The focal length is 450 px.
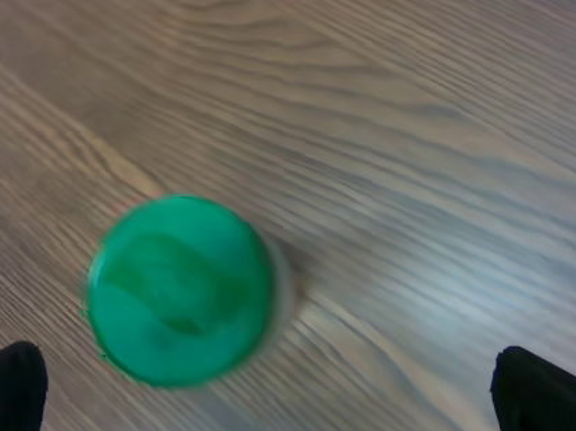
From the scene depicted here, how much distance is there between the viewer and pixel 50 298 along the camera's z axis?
0.249 meters

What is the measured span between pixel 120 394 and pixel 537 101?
0.263 metres

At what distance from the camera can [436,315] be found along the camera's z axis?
219 mm

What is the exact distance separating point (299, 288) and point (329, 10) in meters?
0.161

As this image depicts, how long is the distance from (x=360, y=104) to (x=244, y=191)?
0.259 feet

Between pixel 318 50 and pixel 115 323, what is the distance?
0.183 meters

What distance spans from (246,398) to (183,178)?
121 millimetres

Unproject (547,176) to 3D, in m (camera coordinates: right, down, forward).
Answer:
(0.128, -0.019, 0.224)

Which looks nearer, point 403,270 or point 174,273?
point 174,273

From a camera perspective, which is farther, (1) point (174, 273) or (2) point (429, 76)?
(2) point (429, 76)

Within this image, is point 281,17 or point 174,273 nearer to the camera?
point 174,273

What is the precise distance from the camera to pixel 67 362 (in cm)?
24.0

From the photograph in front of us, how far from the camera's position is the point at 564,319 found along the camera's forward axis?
0.690ft

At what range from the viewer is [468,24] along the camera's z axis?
24.6 centimetres

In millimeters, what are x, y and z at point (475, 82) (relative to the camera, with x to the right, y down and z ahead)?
(100, -71, 239)

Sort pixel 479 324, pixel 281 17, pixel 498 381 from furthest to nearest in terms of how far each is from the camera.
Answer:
pixel 281 17, pixel 479 324, pixel 498 381

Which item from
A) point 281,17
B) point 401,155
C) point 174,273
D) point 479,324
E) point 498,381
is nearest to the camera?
point 498,381

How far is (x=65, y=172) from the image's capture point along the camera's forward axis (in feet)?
0.864

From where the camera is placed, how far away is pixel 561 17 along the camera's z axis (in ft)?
0.786

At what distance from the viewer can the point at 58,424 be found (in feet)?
0.768

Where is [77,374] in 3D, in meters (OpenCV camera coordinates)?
(-0.112, 0.085, 0.238)

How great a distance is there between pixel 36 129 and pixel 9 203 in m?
0.048

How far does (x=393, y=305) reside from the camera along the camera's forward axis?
22.2 cm
